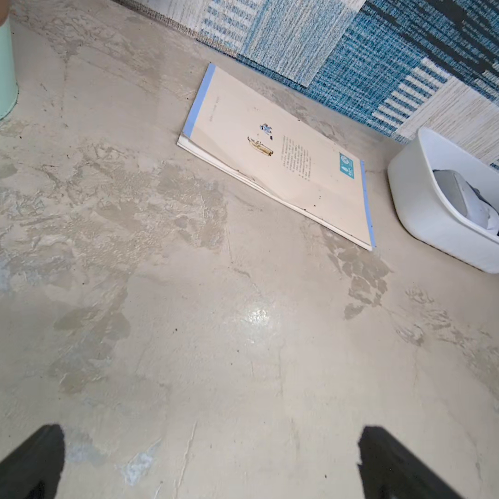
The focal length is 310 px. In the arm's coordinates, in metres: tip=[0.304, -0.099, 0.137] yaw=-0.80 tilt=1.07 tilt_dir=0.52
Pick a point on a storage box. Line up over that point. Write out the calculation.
Storage box: at (430, 217)
Going straight down, the gripper lands at: (132, 453)
Gap right in the image ≈ 0.350 m
Gap up in the image ≈ 0.262 m
Image right, in the arm's axes = (cos(yaw), sin(yaw)) = (cos(-0.80), sin(-0.80)) = (0.697, -0.717)
Image up, in the arm's axes = (-sin(yaw), cos(yaw)) = (0.717, 0.697)
Move = gap right × image right + gap up × image up = 0.350 × (0.697, -0.717) + 0.262 × (0.717, 0.697) = (0.432, -0.068) m
Target = tip + move = (0.304, -0.099) + (0.432, -0.068) = (0.736, -0.167) m
Length of the move = √(0.432² + (-0.068)²) = 0.437 m
Lined up before the move (within 0.02 m)? 0.437 ≥ 0.02, so no
